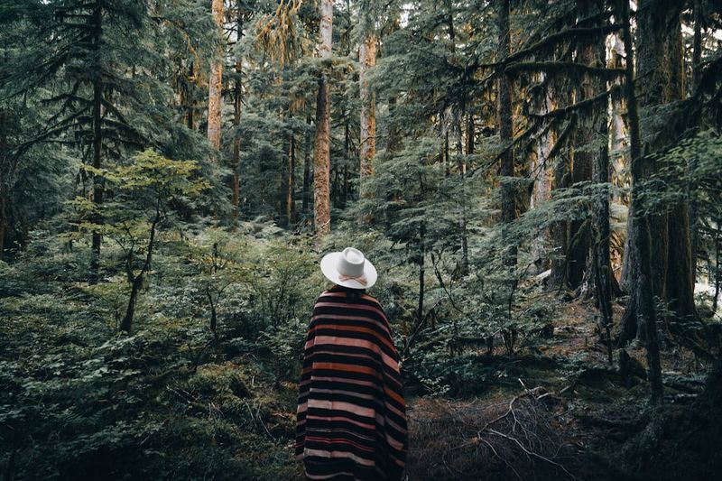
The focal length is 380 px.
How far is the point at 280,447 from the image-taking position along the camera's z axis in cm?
488

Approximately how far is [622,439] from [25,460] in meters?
5.70

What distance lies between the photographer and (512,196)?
10.3 m

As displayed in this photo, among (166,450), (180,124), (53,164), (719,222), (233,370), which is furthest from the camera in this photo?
(53,164)

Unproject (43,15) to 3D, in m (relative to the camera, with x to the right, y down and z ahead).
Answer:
(-7.37, -5.22, 8.94)

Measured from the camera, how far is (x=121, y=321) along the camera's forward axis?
653 cm

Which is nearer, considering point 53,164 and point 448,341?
point 448,341

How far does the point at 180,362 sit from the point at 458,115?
6400 mm

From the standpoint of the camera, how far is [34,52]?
29.2 feet

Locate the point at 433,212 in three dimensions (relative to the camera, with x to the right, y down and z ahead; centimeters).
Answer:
(155, -60, 822)

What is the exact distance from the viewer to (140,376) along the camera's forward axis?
5477mm

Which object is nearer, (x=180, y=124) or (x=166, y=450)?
(x=166, y=450)

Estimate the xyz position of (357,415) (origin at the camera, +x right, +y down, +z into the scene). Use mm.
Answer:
(-26, 1444, 3174)

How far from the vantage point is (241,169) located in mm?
25312

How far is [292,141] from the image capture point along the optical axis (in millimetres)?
23875

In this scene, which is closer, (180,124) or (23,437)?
(23,437)

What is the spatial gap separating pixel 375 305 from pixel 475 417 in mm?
2783

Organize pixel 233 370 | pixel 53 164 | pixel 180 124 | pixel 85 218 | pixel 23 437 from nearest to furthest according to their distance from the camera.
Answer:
pixel 23 437, pixel 233 370, pixel 85 218, pixel 180 124, pixel 53 164

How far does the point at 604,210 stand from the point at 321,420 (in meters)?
6.82

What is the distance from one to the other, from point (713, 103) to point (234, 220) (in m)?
14.3

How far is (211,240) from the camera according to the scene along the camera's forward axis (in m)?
8.23

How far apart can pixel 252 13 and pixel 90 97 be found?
1328cm

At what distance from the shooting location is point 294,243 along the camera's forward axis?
458 inches
